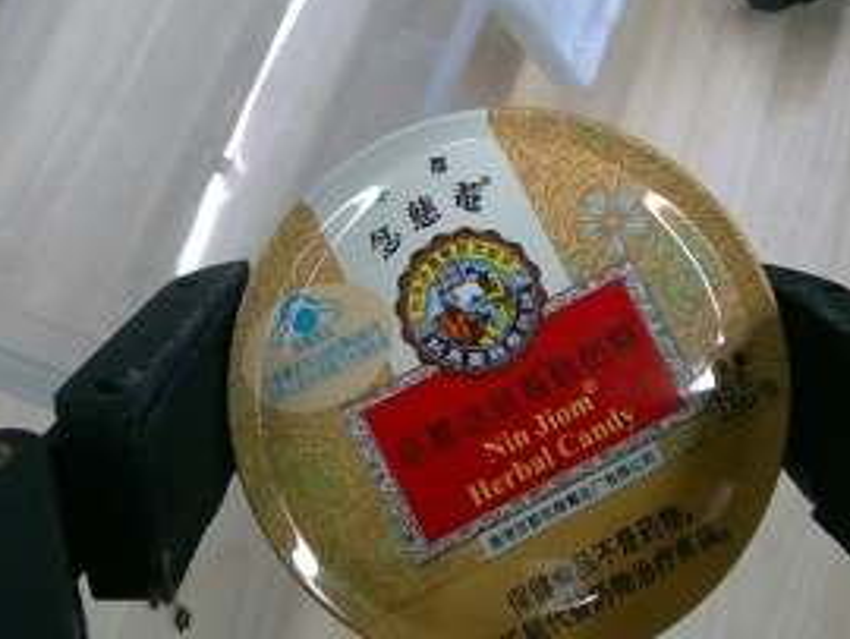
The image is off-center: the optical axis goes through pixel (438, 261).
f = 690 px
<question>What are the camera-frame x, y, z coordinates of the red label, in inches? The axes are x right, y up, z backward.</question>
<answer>(0.2, -0.8, -3.2)</answer>
